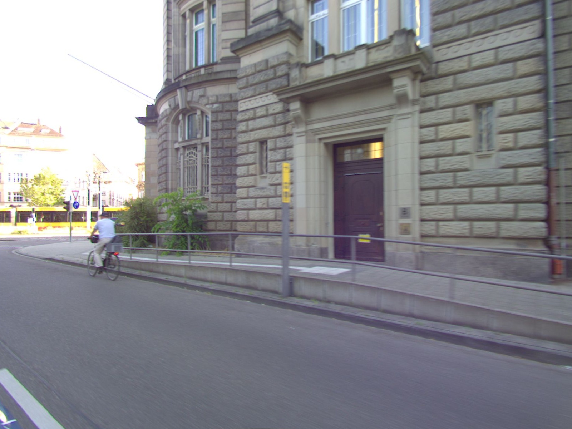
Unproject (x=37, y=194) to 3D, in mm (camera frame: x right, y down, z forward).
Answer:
(-40664, -3167, 55688)

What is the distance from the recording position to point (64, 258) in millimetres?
14008

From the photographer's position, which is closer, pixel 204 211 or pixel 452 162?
pixel 452 162

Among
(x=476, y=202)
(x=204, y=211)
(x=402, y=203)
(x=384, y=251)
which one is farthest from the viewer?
(x=204, y=211)

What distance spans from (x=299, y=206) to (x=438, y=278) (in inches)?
159

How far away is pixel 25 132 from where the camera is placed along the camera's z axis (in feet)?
213

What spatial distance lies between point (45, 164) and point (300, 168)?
233ft

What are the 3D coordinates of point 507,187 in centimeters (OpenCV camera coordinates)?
(437, -51, 735)

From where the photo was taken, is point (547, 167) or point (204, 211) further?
point (204, 211)

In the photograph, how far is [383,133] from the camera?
903 centimetres

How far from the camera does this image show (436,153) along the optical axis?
811cm

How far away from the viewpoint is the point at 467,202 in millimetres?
7822

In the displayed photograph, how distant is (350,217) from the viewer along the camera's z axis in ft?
32.7

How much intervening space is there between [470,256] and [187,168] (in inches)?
435

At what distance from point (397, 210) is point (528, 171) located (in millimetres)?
2529

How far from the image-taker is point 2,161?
202 feet

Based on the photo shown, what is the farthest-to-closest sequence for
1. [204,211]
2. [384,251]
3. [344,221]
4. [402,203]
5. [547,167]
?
[204,211] → [344,221] → [384,251] → [402,203] → [547,167]

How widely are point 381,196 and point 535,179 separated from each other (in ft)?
10.8

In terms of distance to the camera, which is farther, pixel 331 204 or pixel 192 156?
pixel 192 156

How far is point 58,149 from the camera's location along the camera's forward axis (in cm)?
6444

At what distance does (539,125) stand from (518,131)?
1.08 feet

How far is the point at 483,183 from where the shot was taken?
7672mm

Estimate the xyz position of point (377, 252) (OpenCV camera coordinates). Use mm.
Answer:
(2391, 978, 9549)
